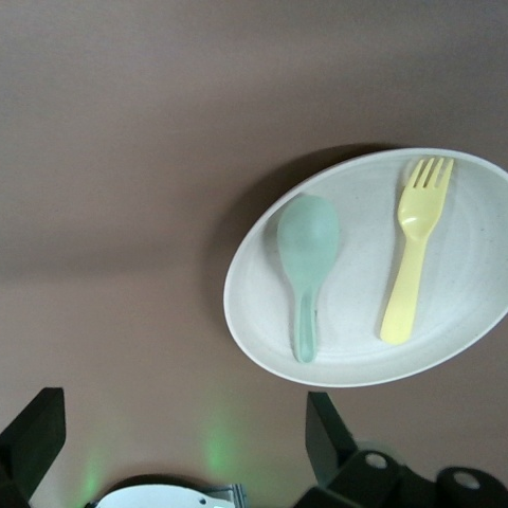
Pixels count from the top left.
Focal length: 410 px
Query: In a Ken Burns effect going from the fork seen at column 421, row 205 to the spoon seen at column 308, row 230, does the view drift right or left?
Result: left
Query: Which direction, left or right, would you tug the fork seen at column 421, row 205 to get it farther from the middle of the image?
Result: right
